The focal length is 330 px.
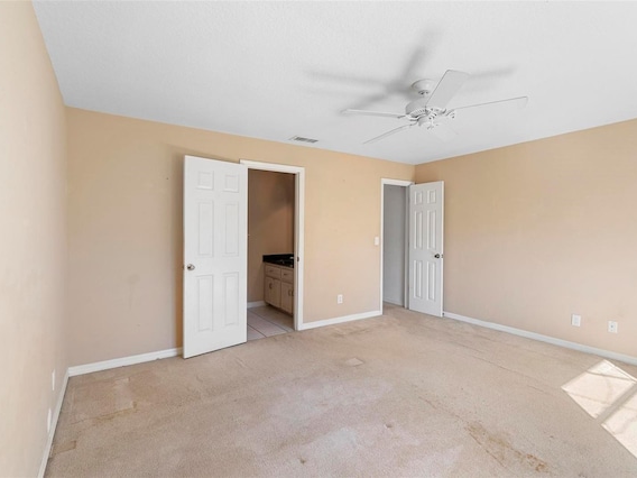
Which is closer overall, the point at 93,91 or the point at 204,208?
the point at 93,91

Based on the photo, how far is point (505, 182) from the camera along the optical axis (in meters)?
4.24

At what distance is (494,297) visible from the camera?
4.38 m

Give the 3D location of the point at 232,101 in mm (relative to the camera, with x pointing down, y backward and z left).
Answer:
(-1183, -2889, 734)

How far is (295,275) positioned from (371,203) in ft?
5.31

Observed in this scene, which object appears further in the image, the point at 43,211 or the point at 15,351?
the point at 43,211

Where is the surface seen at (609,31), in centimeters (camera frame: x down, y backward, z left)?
(-115, -179, -162)

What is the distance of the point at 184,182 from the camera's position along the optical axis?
11.1ft

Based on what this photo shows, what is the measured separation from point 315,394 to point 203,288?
165cm

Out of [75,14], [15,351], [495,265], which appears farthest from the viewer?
[495,265]

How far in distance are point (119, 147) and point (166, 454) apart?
268 cm

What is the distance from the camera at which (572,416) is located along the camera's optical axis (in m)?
2.31

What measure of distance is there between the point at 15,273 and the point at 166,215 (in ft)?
6.97

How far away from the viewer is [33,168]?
5.82 feet

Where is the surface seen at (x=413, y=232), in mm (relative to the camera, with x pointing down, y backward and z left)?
(-98, -5386, -1560)

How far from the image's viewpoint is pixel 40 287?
6.42 feet

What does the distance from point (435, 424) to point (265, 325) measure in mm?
2803

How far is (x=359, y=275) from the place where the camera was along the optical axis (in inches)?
194

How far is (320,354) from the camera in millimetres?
3543

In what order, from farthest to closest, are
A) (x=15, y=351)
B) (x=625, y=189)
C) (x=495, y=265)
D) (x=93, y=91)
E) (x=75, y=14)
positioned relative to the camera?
(x=495, y=265) > (x=625, y=189) > (x=93, y=91) > (x=75, y=14) > (x=15, y=351)

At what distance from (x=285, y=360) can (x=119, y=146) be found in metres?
2.64

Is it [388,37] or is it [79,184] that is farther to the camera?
[79,184]

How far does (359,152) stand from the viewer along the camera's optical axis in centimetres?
464
